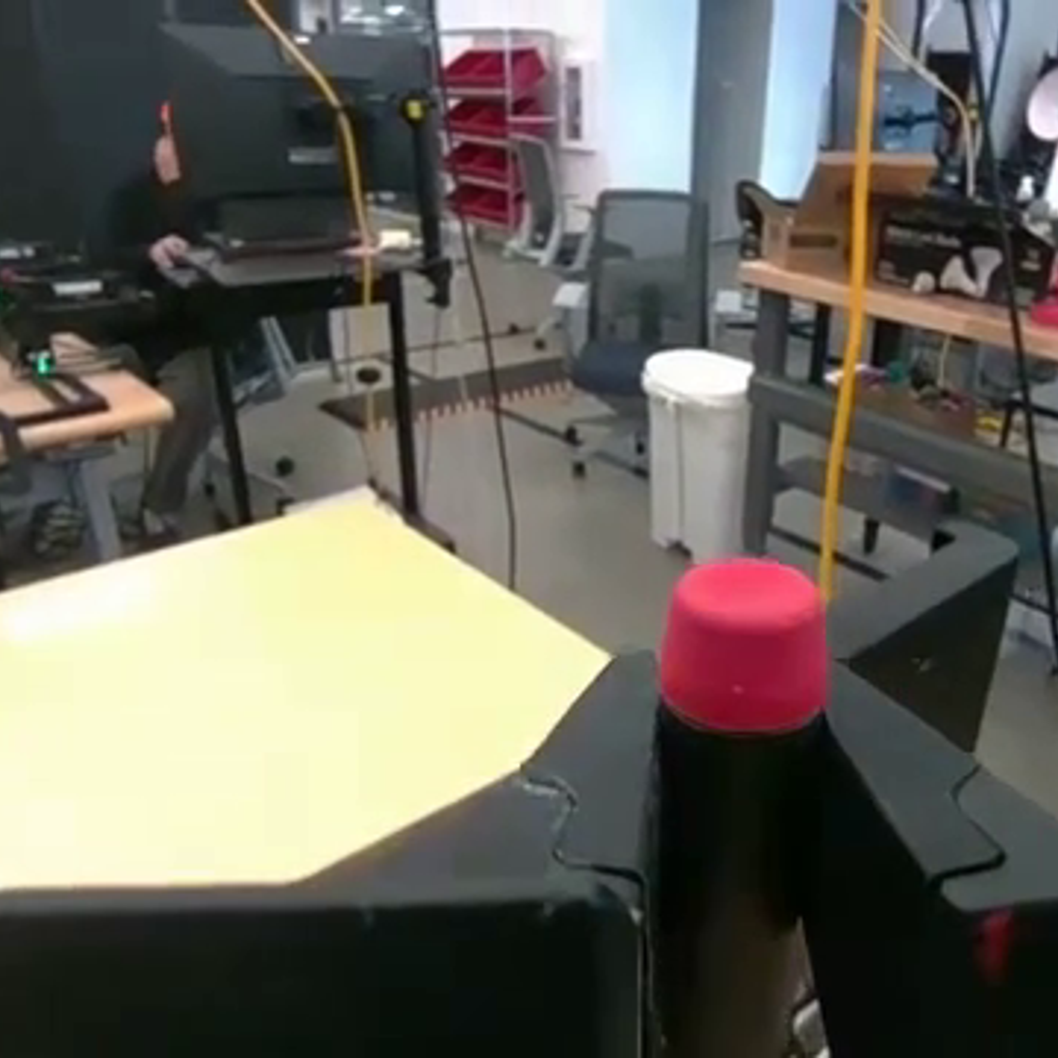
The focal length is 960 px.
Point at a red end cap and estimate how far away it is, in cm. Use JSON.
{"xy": [745, 639], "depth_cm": 8.3}
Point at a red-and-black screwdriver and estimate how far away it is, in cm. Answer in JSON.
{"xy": [745, 747], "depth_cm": 8.4}
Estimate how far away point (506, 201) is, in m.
5.48
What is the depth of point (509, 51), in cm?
520.1
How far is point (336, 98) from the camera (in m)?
2.26
